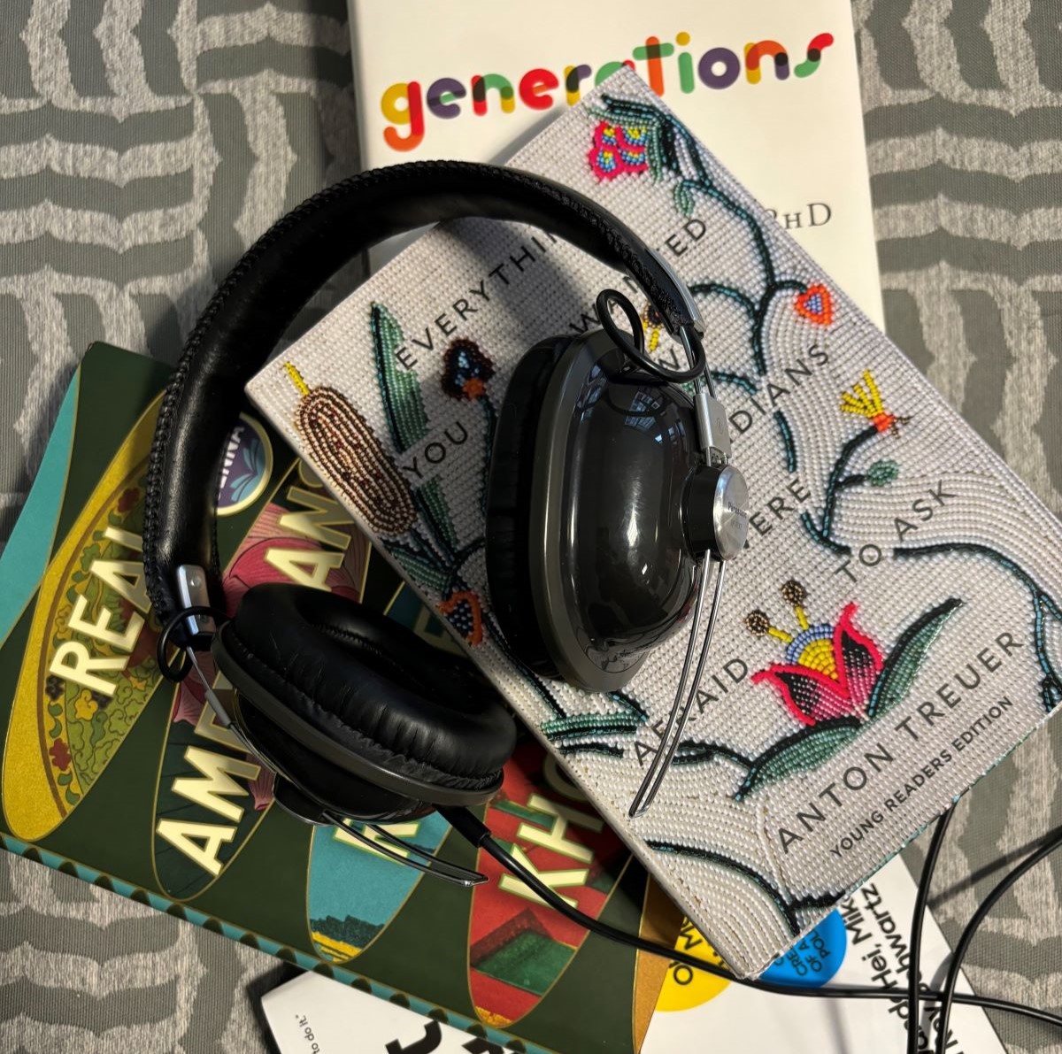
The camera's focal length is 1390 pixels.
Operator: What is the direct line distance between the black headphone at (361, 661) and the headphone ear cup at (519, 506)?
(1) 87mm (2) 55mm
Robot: (2) 55mm
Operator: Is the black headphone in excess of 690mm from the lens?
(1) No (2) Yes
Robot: (1) No
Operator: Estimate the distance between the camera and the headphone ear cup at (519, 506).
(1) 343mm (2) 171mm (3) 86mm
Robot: (1) 343mm
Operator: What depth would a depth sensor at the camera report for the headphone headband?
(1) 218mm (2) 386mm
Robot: (2) 386mm
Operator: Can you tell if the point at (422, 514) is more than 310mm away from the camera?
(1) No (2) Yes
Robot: (2) Yes
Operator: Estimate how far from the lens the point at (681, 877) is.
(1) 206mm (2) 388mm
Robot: (2) 388mm
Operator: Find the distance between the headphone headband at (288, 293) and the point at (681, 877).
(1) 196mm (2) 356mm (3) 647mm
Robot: (1) 196mm
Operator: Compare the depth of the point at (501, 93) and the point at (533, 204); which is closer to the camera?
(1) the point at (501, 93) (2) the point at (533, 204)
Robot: (2) the point at (533, 204)
